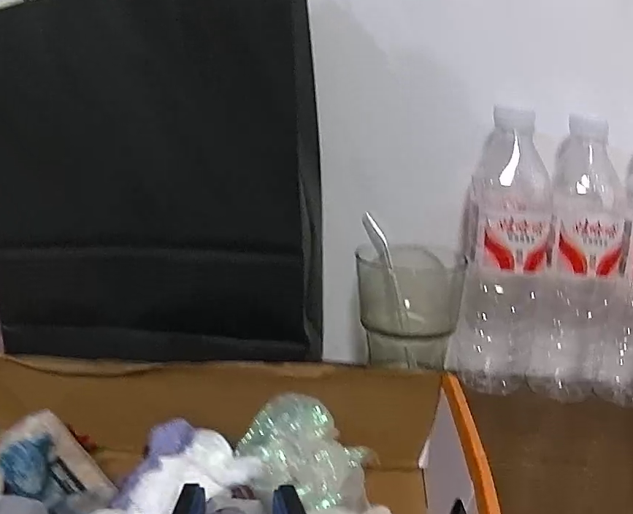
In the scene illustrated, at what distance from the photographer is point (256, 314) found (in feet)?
1.184

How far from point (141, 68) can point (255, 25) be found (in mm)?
84

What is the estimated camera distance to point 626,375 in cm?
41.3

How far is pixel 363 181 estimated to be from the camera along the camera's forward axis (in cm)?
44.9

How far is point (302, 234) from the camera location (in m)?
0.339

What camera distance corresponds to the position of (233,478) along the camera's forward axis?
174 mm

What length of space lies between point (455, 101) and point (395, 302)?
0.171 metres

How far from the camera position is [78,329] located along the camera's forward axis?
38.9 cm

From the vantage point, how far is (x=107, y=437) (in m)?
0.328

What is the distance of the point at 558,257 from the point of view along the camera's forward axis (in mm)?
382

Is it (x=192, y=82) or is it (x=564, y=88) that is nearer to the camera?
(x=192, y=82)

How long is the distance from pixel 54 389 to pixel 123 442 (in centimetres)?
6.0

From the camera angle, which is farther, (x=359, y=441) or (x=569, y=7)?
(x=569, y=7)

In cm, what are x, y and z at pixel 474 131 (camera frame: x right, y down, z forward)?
(12.9, -10.6, 42.3)

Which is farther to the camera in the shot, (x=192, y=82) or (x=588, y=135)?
(x=588, y=135)

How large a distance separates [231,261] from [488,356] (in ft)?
0.720

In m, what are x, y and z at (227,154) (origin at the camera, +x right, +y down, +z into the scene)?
(-0.054, -0.066, 0.337)
